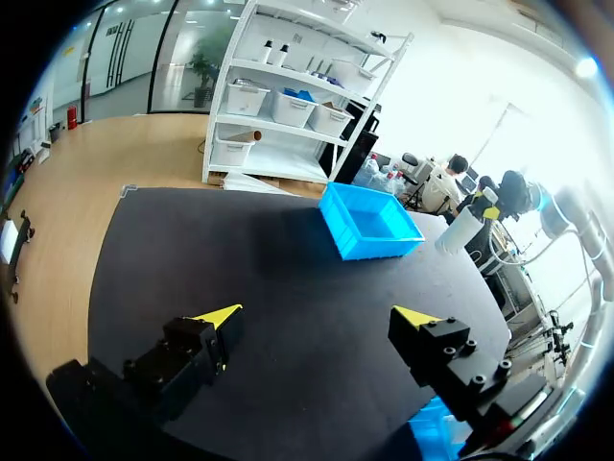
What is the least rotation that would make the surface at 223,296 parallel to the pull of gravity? About 90°
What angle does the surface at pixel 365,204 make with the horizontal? About 83°
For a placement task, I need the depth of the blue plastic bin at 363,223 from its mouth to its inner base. About 66 mm
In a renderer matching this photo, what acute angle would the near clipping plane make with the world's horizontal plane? About 49°
